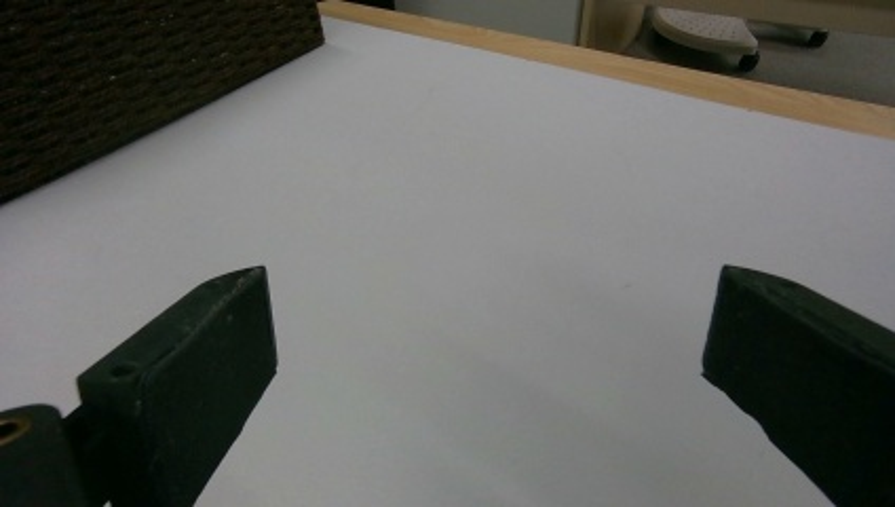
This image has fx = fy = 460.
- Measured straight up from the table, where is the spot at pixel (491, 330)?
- 0.0 cm.
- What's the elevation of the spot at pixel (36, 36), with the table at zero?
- 9.6 cm.
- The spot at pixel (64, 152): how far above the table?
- 1.9 cm.
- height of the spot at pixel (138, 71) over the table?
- 5.2 cm.
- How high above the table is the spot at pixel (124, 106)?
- 3.2 cm.
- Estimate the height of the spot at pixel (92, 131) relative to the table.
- 2.5 cm.
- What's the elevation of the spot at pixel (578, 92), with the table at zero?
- 0.0 cm.
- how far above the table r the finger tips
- 11.4 cm.
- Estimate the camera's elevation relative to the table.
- 20.0 cm.
